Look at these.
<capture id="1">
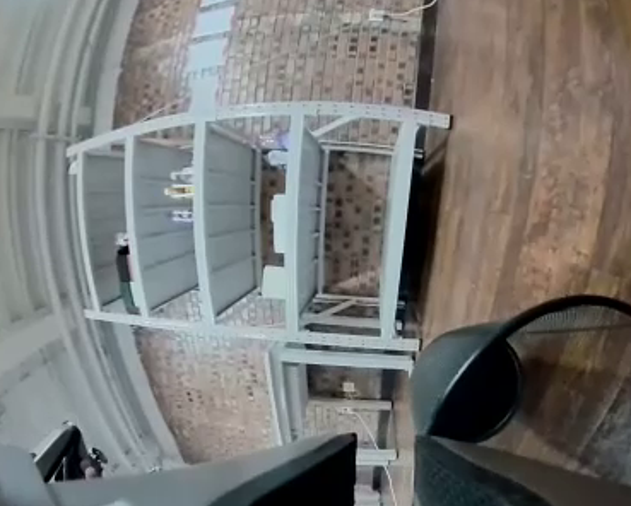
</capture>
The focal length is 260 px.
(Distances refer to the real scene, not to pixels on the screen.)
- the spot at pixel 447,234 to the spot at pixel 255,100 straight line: 1.39 metres.
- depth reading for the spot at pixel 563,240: 0.23 metres.
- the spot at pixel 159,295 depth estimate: 1.39 metres.
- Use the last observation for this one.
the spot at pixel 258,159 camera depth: 1.58 metres.
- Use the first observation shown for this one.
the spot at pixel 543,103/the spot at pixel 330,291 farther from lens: The spot at pixel 330,291.
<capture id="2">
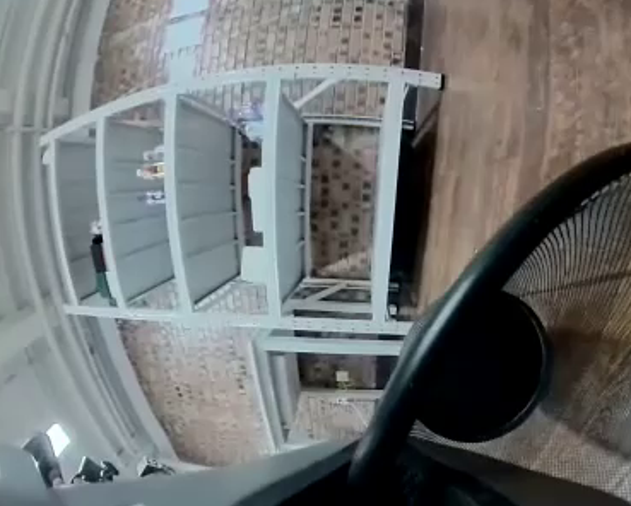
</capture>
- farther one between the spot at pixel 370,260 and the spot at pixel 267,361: The spot at pixel 370,260.
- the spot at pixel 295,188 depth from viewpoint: 1.28 metres.
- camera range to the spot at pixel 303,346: 1.10 metres.
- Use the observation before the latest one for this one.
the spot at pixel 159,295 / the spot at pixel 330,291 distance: 0.98 metres.
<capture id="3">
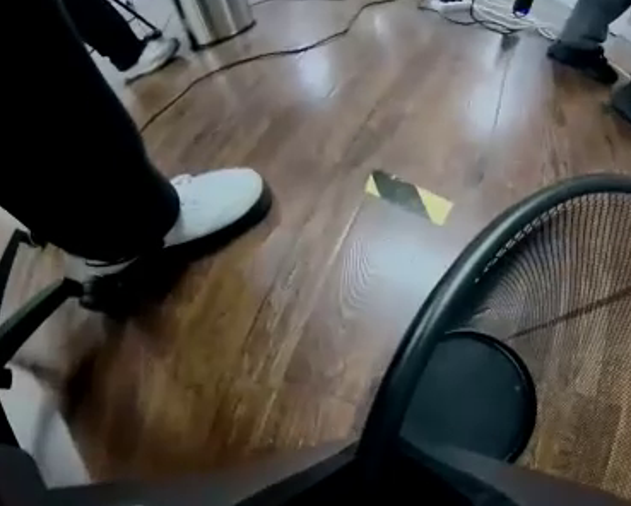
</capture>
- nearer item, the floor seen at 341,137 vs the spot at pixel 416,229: The spot at pixel 416,229.
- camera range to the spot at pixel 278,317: 0.34 metres.
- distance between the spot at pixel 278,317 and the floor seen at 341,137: 0.34 metres.
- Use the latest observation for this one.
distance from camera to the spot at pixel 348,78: 0.57 metres.
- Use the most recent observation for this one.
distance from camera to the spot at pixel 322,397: 0.29 metres.
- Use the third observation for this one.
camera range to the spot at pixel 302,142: 0.48 metres.
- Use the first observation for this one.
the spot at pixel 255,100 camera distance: 1.55 metres.
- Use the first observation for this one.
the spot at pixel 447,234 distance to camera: 0.78 metres.
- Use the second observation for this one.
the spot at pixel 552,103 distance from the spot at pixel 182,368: 2.45 metres.
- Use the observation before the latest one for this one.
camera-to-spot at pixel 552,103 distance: 0.23 metres.
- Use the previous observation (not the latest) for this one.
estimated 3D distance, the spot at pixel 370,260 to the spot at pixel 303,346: 0.64 metres.
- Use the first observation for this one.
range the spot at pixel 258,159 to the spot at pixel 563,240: 1.57 metres.
